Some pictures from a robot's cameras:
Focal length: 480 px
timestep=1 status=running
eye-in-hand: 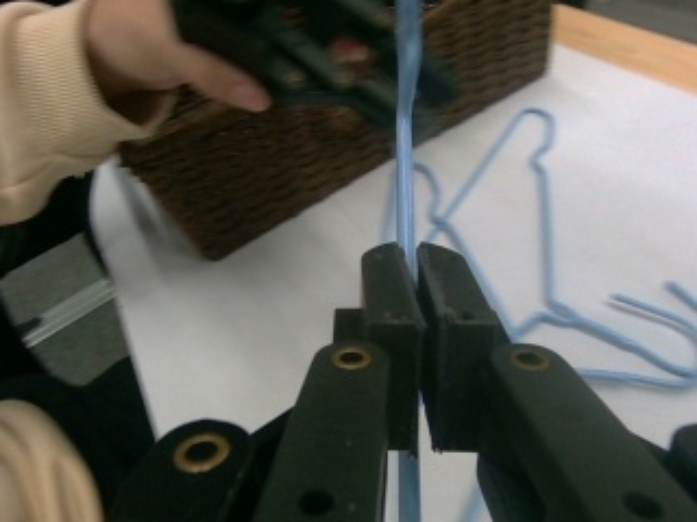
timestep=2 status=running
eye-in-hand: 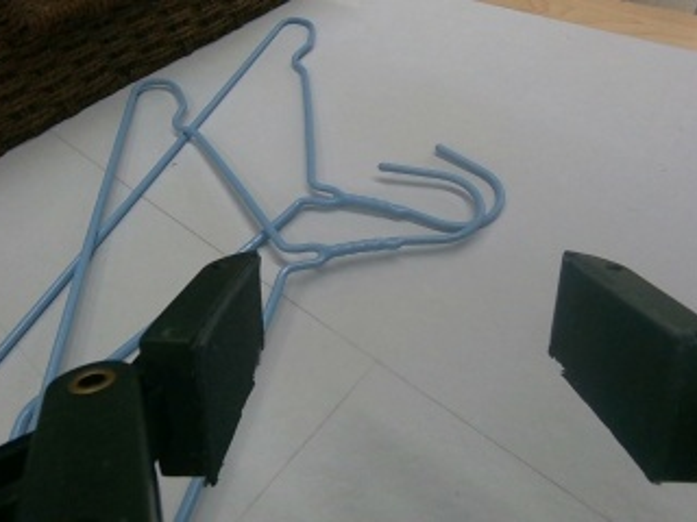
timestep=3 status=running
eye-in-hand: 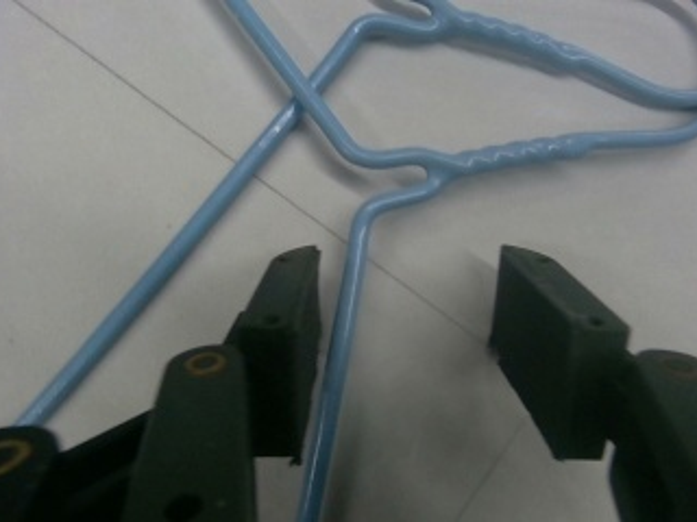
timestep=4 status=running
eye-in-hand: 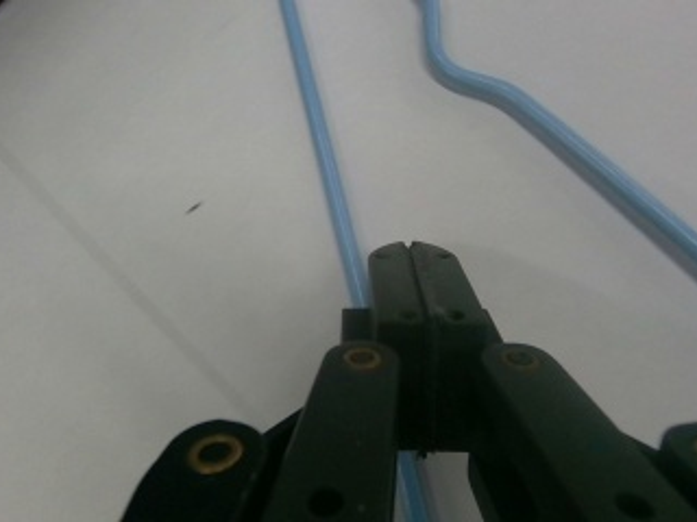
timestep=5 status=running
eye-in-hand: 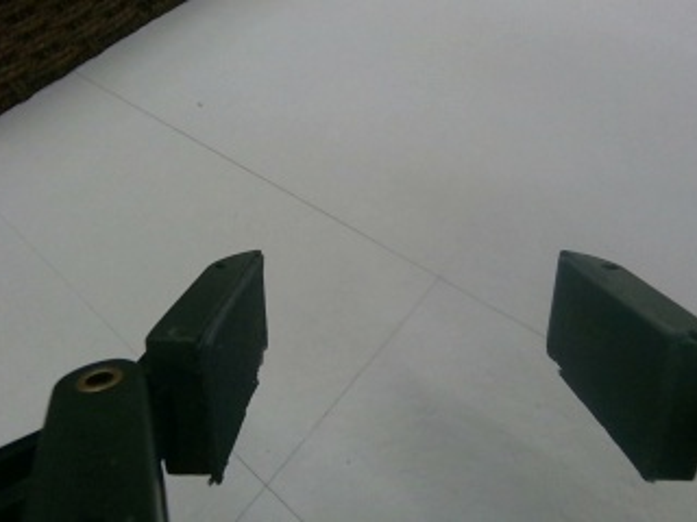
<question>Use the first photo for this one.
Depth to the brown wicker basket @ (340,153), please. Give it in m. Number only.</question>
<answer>0.397</answer>
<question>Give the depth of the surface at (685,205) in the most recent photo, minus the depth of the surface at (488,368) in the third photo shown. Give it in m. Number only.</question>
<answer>0.067</answer>
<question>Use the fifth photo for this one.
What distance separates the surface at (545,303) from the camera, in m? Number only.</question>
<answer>0.163</answer>
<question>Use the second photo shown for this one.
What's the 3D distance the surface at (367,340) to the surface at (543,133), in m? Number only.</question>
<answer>0.163</answer>
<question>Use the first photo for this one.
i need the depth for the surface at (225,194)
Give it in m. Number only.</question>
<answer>0.365</answer>
